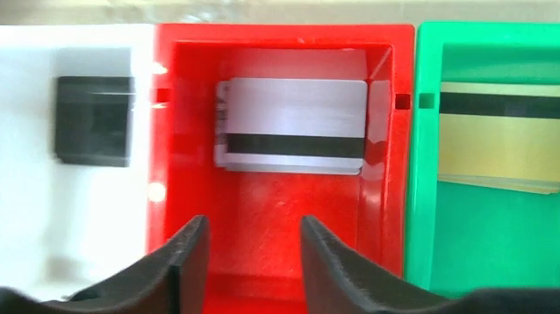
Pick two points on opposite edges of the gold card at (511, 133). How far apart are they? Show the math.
Physical size ≈ 6.1 cm
Endpoints: (510, 189), (513, 84)
Size in the image = √((513 − 510)² + (189 − 84)²) = 105 px
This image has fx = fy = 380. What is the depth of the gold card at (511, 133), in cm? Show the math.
Depth = focal length × physical size ÷ size in the image = 380 × 6.1 ÷ 105 = 22.1 cm
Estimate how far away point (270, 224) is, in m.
0.255
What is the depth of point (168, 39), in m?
0.182
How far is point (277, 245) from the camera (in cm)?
25.5
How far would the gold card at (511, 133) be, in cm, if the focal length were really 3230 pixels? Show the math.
Depth = focal length × physical size ÷ size in the image = 3230 × 6.1 ÷ 105 = 187.6 cm
